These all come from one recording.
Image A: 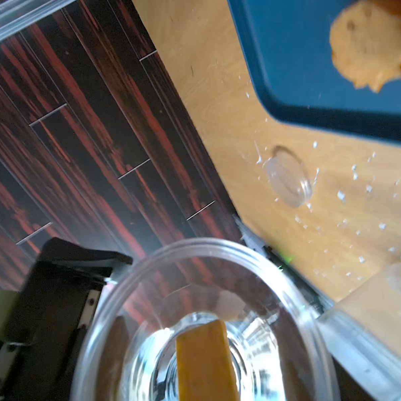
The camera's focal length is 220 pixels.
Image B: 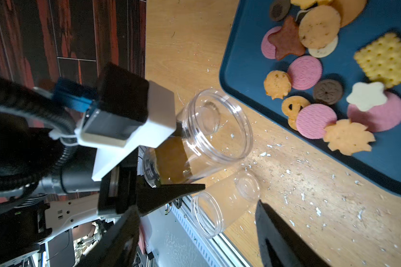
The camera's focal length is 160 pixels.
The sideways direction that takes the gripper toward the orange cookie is right.
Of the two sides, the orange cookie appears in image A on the right.
